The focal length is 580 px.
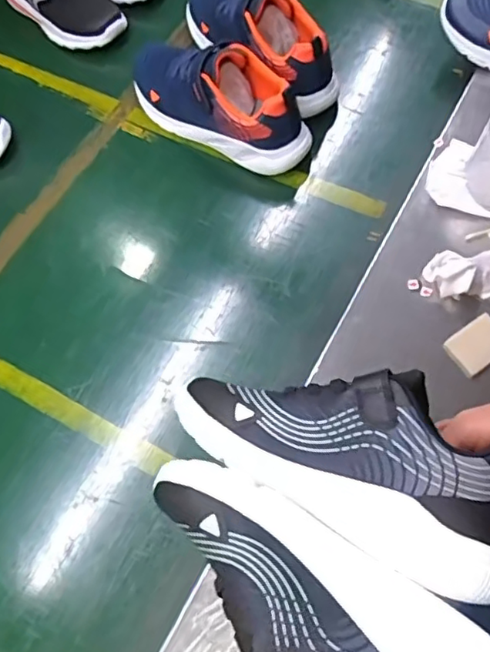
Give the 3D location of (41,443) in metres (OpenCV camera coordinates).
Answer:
(-0.196, 0.113, 0.575)

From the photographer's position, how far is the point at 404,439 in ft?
1.19

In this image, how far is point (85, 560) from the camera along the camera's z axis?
530 millimetres

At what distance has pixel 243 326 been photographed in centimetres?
61.0

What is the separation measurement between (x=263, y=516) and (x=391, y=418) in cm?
10.1

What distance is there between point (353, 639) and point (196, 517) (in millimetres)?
118

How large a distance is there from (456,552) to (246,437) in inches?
5.83

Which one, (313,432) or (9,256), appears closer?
(313,432)

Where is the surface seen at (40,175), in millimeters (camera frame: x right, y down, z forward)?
(-247, -183, 705)

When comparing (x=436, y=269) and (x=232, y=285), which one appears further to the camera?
(x=232, y=285)

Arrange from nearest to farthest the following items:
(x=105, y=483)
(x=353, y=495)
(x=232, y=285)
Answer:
(x=353, y=495) → (x=105, y=483) → (x=232, y=285)

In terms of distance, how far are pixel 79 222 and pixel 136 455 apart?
28.6 centimetres

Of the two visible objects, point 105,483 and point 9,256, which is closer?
point 105,483

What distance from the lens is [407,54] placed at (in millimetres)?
741

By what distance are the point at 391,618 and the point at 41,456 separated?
367 millimetres

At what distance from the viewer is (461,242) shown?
23.87 inches

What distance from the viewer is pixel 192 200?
67.8 cm

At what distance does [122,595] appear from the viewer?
52.0 centimetres

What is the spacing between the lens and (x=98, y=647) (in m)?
0.51

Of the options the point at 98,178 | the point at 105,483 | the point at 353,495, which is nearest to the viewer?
the point at 353,495

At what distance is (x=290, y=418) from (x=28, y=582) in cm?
29.7

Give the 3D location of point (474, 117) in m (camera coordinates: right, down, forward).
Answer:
(0.259, -0.236, 0.643)

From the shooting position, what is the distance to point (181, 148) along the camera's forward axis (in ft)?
2.32
